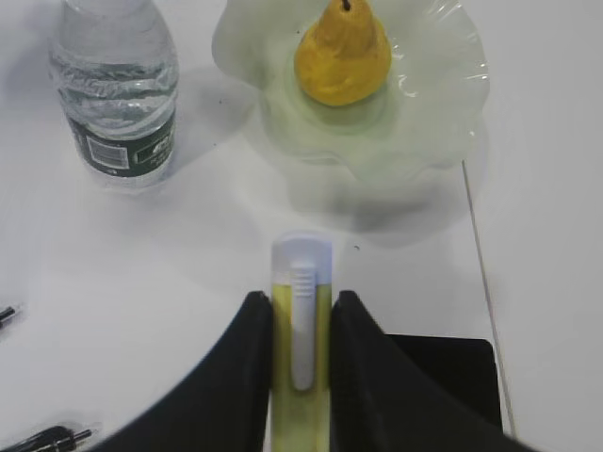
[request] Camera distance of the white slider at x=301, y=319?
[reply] The distance between the lens and the white slider at x=301, y=319 is 11.3 centimeters.
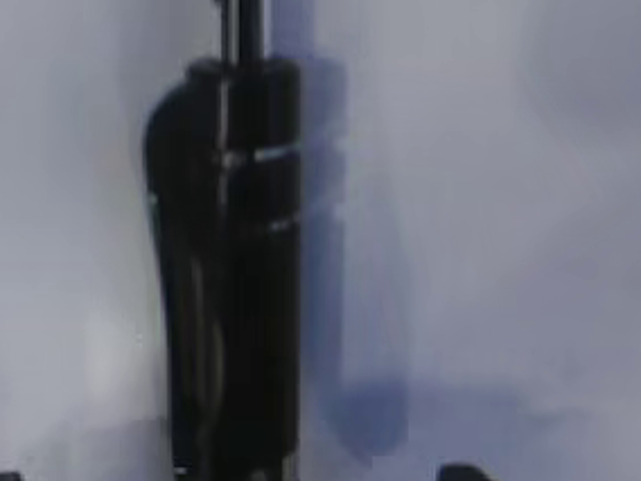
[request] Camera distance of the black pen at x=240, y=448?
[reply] The distance between the lens and the black pen at x=240, y=448 is 11.9 centimeters.
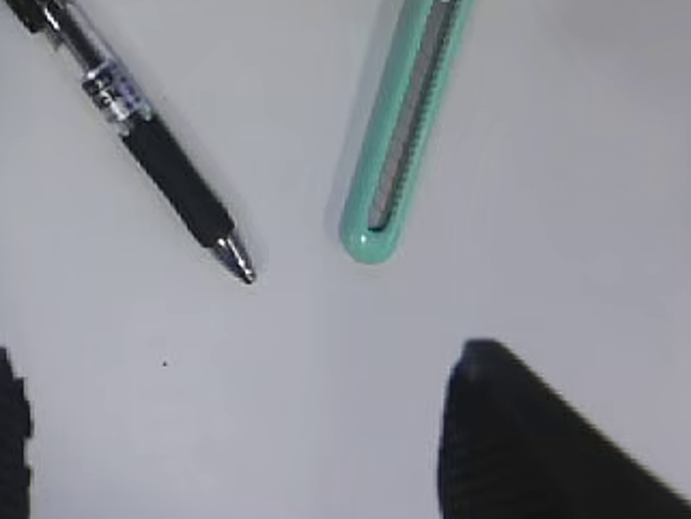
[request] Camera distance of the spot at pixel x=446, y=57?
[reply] The distance between the lens and the spot at pixel x=446, y=57 is 29.1 centimeters.
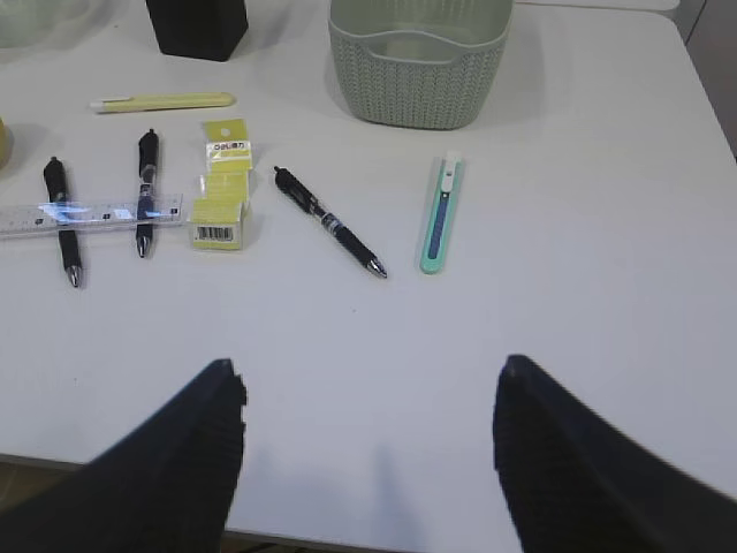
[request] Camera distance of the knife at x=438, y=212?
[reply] The distance between the lens and the knife at x=438, y=212 is 44.4 centimeters.
